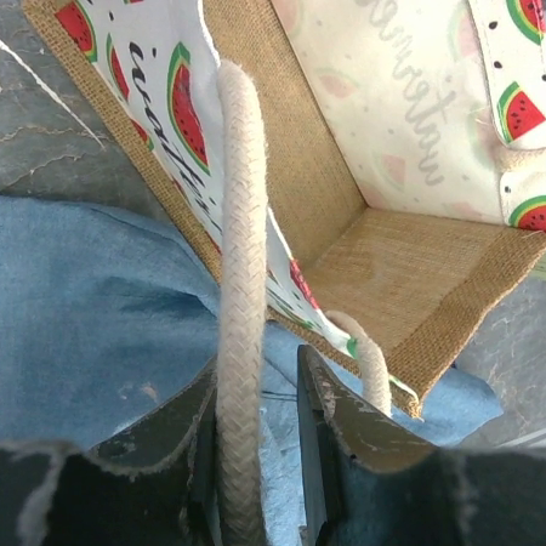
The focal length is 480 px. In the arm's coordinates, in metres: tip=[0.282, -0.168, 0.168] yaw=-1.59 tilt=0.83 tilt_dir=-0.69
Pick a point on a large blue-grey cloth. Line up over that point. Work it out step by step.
Large blue-grey cloth: at (23, 317)
Going straight down, the gripper lands at: (121, 270)
Error right in the picture ≈ -0.053 m
Error up in the picture ≈ -0.018 m
Picture right, in the arm's axes = (cos(yaw), sin(yaw)) = (cos(-1.59), sin(-1.59)) = (-0.019, -1.000)
Picture up, in the arm's axes = (-sin(yaw), cos(yaw)) = (1.000, -0.019)
Move = error right × picture right + error up × picture up = -0.053 × (-0.019, -1.000) + (-0.018) × (1.000, -0.019) = (-0.017, 0.053) m
Target = tip + move = (0.282, -0.168) + (-0.017, 0.053) = (0.265, -0.115) m
Distance to move = √((-0.017)² + 0.053²) = 0.056 m
Lined up before moving (within 0.02 m)? 0.056 ≥ 0.02, so no
